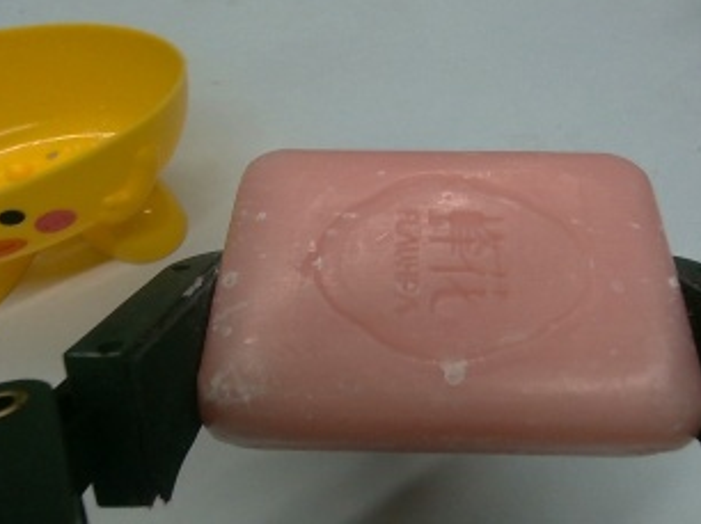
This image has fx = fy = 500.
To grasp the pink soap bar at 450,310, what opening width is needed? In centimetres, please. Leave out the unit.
4.8
